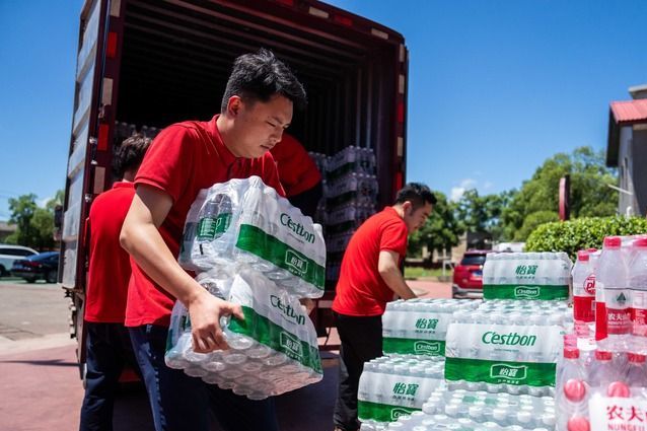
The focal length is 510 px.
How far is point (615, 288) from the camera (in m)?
1.69
